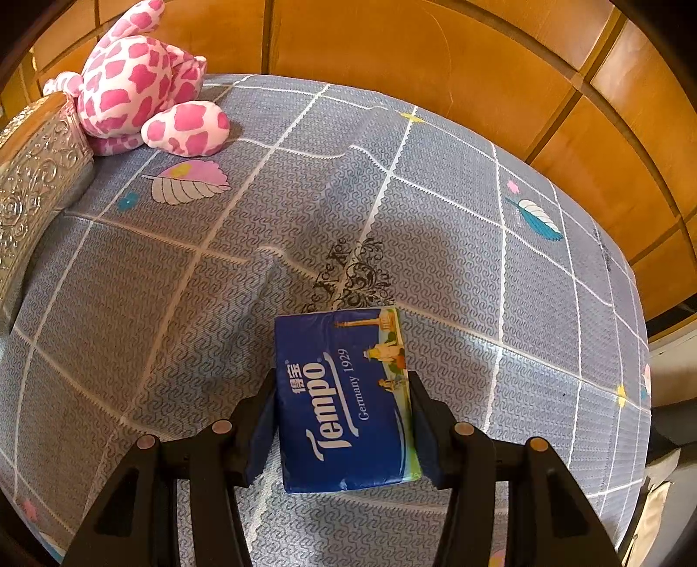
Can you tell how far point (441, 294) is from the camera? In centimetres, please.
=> 15.0 cm.
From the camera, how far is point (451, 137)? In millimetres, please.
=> 220 mm.
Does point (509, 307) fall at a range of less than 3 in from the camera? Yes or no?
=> No.
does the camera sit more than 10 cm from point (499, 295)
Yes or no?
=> Yes.
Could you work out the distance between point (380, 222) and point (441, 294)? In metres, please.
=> 0.058 m.
